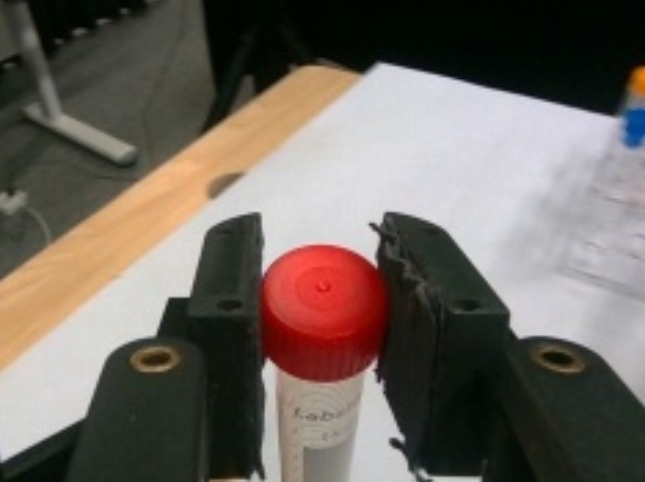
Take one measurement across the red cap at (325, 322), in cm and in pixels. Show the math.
Actual size: about 2.1 cm
Endpoints: (325, 246), (325, 381)
Apparent size = 381 - 246 = 135 px
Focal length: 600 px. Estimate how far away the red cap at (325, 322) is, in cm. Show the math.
Distance = focal length * actual size / apparent size = 600 * 2.1 / 135 = 9.3 cm
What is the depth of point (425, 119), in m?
0.572
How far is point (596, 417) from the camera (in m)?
0.060
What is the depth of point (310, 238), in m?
0.458
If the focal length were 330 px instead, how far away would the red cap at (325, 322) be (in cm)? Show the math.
Distance = focal length * actual size / apparent size = 330 * 2.1 / 135 = 5.1 cm
